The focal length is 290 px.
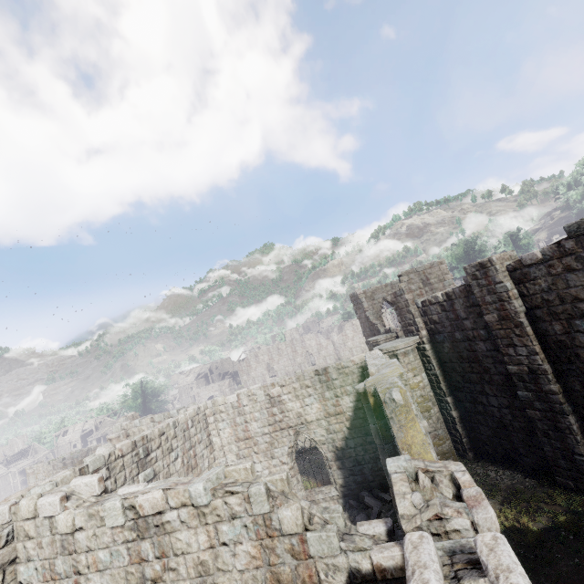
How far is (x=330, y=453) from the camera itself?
1436 centimetres

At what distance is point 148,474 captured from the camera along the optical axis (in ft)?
35.5

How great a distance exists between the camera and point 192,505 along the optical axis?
559cm

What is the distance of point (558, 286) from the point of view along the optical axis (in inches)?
362

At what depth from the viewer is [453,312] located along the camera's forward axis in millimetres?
13047

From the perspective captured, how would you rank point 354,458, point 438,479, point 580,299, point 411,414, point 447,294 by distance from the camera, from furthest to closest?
point 354,458, point 447,294, point 580,299, point 411,414, point 438,479

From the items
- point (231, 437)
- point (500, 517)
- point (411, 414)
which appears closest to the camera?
point (411, 414)

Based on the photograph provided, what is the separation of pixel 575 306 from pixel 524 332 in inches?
64.8

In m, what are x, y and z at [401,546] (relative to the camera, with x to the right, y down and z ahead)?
(1.77, 4.09, 4.70)

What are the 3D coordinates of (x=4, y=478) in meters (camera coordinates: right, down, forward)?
(-68.71, 44.53, 69.69)

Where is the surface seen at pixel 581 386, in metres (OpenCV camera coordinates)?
(9.21, 3.00, 9.28)

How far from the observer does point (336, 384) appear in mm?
14438

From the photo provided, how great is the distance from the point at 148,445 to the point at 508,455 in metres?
14.7

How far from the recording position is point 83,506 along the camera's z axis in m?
6.32

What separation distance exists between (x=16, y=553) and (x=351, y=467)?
474 inches

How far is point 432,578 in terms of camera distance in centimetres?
204

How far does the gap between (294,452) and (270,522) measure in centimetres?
1056

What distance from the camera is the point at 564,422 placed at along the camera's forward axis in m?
9.62

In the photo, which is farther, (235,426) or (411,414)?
(235,426)

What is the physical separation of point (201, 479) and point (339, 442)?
10.1 metres

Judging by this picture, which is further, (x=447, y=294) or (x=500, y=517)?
(x=447, y=294)

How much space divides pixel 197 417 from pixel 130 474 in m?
4.73
